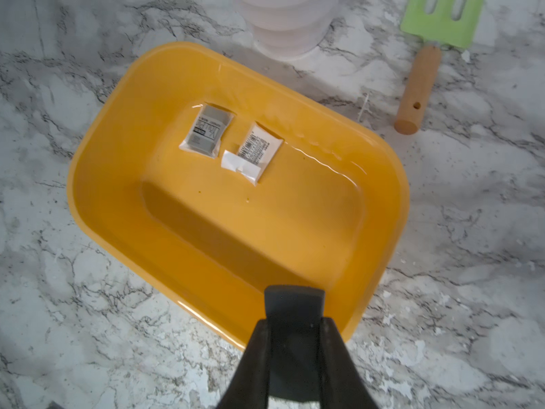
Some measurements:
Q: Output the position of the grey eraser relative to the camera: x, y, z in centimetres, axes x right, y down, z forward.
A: [0.2, 3.8, 9.1]
